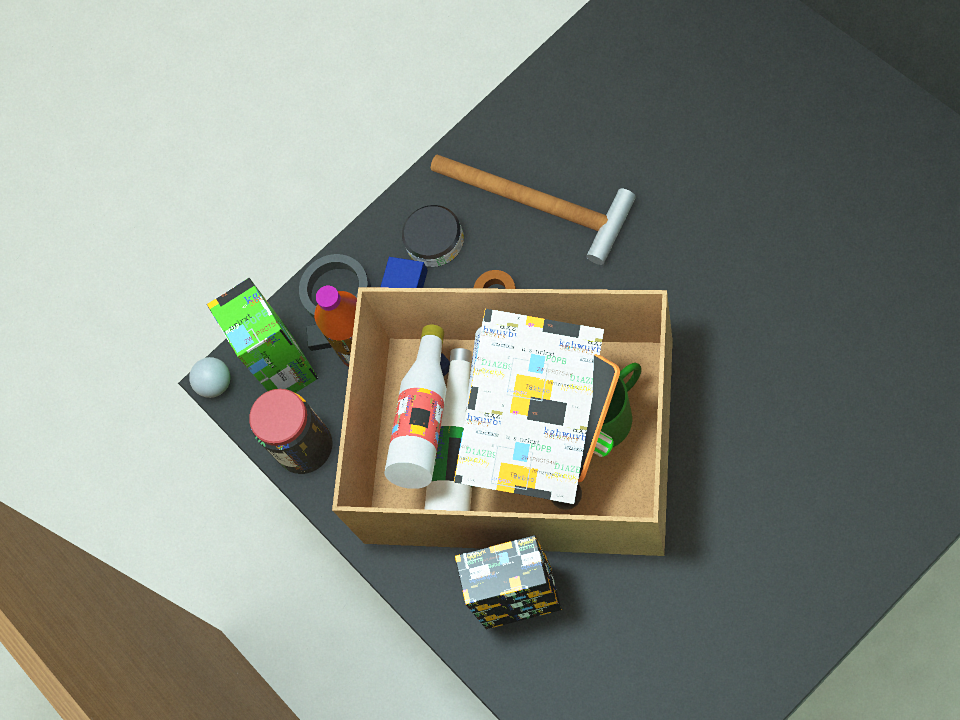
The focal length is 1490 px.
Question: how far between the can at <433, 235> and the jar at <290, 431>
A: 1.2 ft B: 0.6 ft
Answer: A

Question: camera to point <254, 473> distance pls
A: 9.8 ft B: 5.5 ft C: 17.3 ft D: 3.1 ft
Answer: A

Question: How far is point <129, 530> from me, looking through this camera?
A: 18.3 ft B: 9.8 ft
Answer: B

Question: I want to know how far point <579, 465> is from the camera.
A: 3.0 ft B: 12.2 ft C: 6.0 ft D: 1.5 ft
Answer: C

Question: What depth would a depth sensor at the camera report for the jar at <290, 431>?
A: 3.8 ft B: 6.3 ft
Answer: B

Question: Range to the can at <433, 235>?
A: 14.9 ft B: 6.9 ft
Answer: B

